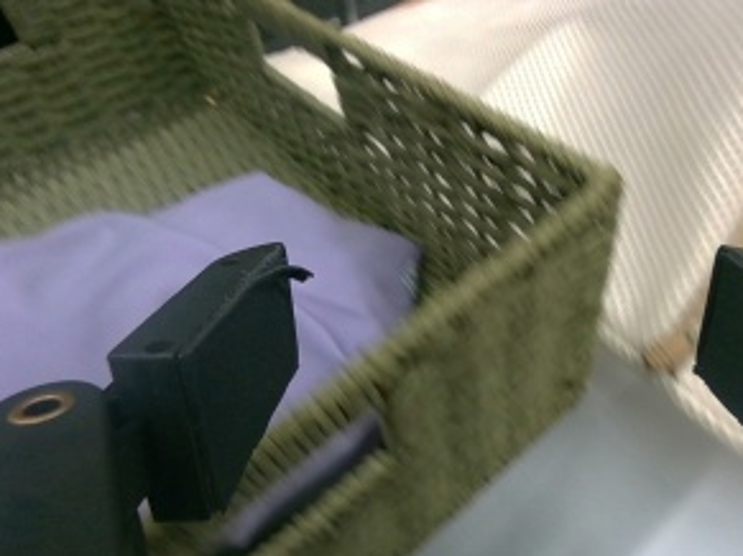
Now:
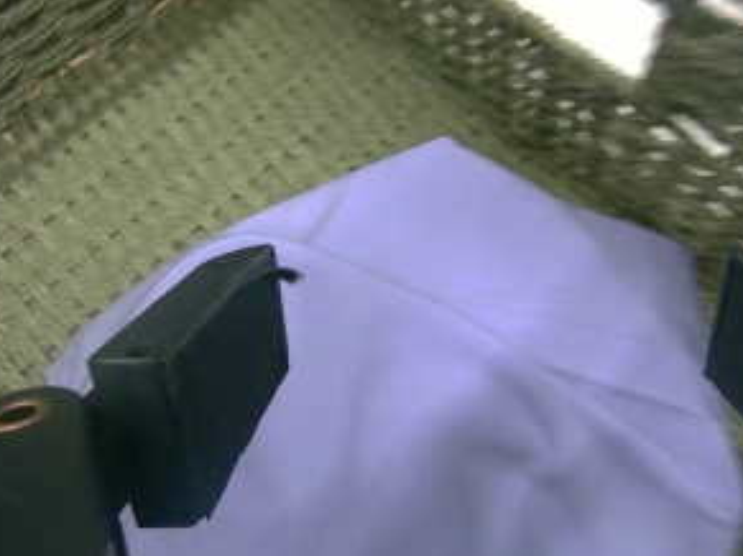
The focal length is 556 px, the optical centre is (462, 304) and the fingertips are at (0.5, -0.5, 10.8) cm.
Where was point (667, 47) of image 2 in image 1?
[339, 87]
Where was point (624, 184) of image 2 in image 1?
[371, 198]
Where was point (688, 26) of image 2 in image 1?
[342, 71]
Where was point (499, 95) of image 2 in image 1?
[312, 159]
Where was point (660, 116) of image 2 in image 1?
[360, 137]
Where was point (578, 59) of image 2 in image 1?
[322, 113]
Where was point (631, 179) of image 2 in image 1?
[374, 194]
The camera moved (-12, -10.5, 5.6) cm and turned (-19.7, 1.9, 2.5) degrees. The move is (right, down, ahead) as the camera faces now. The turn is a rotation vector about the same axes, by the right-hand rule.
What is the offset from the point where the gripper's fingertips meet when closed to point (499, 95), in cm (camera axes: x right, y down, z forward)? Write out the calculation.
Match in image 1: (312, 159)
Lens distortion: small
With the camera's turn undone = (312, 159) rotated by (19.7, -1.9, -2.5) degrees = (252, -70)
Disparity in x = 252 − 499 = -247 px
Pixels from centre = 252 − 462 = -210 px
Depth = (focal length × move right − pixels from centre × move ahead) ÷ disparity = (556 × (-12) − (-210) × 5.6) ÷ (-247) = (-6672 − (-1176)) ÷ (-247) = -5496 ÷ (-247) = 22.3 cm
Right of the camera = (x − centre x) × depth ÷ focal length = (499 − 462) × 22.3 ÷ 556 = 1.5 cm
Down from the camera = (y − centre y) × depth ÷ focal length = (95 − 304) × 22.3 ÷ 556 = -8.4 cm
From the fingertips = (right, down, depth) − fingertips = (1.5, -8.4, 22.3) − (0.5, -0.5, 10.8) = (1.0, -7.9, 11.5) cm
If I closed now, would that point be between the fingertips? no
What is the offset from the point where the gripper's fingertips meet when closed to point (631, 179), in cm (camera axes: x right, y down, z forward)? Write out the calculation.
Match in image 1: (374, 194)
Lens distortion: small
With the camera's turn undone = (374, 194) rotated by (19.7, -1.9, -2.5) degrees = (331, -25)
Disparity in x = 331 − 631 = -300 px
Pixels from centre = 331 − 462 = -131 px
Depth = (focal length × move right − pixels from centre × move ahead) ÷ disparity = (556 × (-12) − (-131) × 5.6) ÷ (-300) = (-6672 − (-733.6)) ÷ (-300) = -5938.4 ÷ (-300) = 19.8 cm
Right of the camera = (x − centre x) × depth ÷ focal length = (631 − 462) × 19.8 ÷ 556 = 6.0 cm
Down from the camera = (y − centre y) × depth ÷ focal length = (179 − 304) × 19.8 ÷ 556 = -4.5 cm
From the fingertips = (right, down, depth) − fingertips = (6.0, -4.5, 19.8) − (0.5, -0.5, 10.8) = (5.5, -4.0, 9.0) cm
If I closed now, would that point be between the fingertips? no
